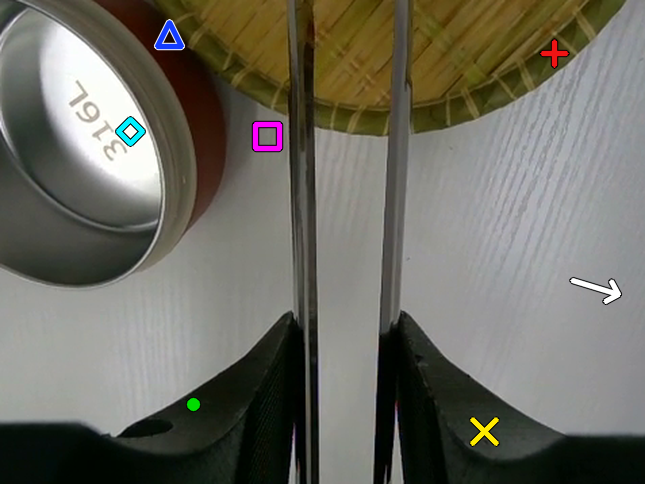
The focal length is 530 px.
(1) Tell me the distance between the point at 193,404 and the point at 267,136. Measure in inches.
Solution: Approx. 6.2 in
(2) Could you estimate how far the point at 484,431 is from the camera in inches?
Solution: Approx. 2.7 in
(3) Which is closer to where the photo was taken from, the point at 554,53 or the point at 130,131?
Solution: The point at 554,53
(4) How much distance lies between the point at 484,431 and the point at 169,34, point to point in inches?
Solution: Approx. 7.1 in
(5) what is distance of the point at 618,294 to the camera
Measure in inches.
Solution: Approx. 8.7 in
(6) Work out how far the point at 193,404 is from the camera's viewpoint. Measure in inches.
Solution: Approx. 3.4 in
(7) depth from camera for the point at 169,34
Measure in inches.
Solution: Approx. 7.7 in
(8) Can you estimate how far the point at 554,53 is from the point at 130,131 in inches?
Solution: Approx. 6.7 in
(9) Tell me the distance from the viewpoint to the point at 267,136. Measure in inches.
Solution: Approx. 8.9 in
